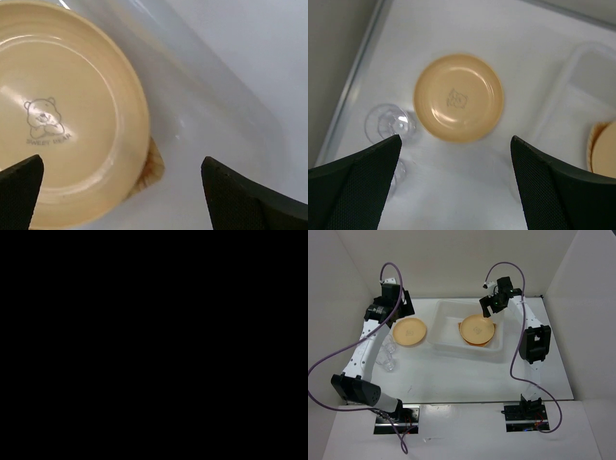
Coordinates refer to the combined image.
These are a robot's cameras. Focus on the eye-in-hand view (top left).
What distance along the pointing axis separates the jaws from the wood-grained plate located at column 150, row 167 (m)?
Approx. 0.057 m.
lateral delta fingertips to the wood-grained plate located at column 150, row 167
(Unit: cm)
Right 2.3 cm.
